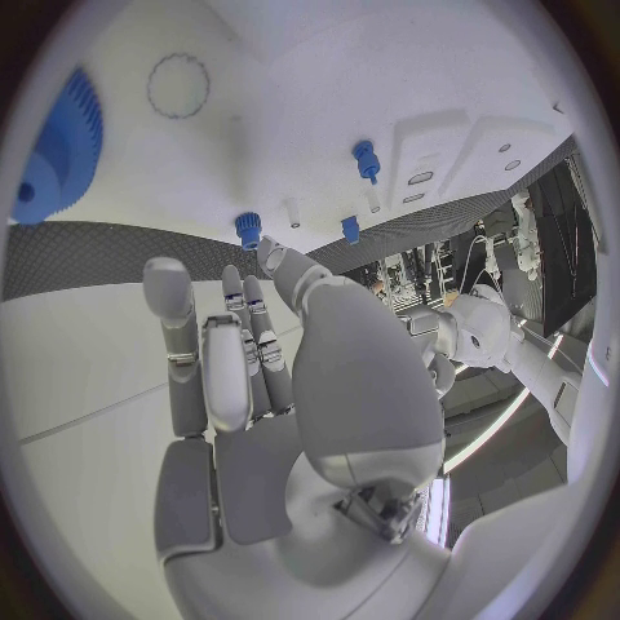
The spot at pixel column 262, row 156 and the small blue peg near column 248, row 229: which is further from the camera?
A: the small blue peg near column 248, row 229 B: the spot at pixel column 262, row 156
A
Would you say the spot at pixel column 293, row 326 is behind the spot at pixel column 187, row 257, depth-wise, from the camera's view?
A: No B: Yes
B
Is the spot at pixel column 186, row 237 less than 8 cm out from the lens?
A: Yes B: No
B
